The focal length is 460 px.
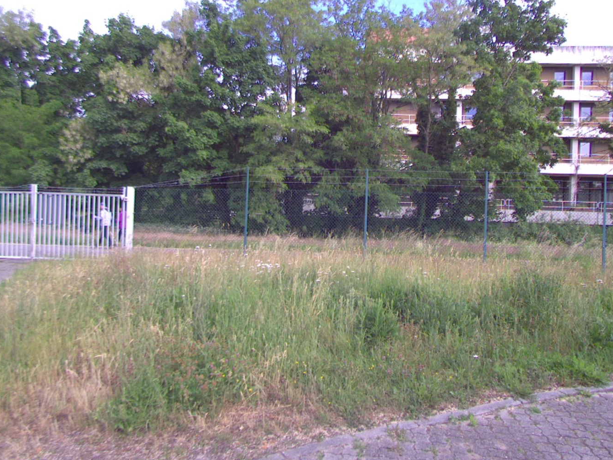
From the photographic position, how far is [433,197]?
25736 mm

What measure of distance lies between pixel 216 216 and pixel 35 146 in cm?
1041

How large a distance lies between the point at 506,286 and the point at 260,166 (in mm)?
15091

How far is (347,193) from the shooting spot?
21.4m

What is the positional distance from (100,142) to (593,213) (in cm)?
3513

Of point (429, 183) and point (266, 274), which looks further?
point (429, 183)

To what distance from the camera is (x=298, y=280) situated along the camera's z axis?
20.6 feet

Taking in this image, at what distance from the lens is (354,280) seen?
6422mm

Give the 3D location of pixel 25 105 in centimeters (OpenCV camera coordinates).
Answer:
(-1478, -631, 2435)

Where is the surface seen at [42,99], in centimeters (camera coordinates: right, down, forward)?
(-1609, -765, 2816)

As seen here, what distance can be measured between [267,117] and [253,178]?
12.9ft

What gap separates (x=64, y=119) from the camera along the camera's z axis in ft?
77.0

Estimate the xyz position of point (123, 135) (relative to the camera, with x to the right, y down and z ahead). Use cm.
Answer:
(-875, -433, 2200)

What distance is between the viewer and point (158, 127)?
26.1 metres

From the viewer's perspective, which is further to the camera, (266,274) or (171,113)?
(171,113)

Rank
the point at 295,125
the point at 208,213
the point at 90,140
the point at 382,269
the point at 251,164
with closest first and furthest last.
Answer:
1. the point at 382,269
2. the point at 295,125
3. the point at 251,164
4. the point at 90,140
5. the point at 208,213

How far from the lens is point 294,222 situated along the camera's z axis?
26648 millimetres

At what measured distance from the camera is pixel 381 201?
778 inches

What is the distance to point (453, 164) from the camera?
60.8 feet

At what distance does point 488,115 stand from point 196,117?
13408mm

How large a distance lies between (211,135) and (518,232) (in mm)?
16351

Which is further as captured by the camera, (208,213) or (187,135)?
(208,213)

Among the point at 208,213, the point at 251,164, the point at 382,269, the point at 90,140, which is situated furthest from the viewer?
the point at 208,213
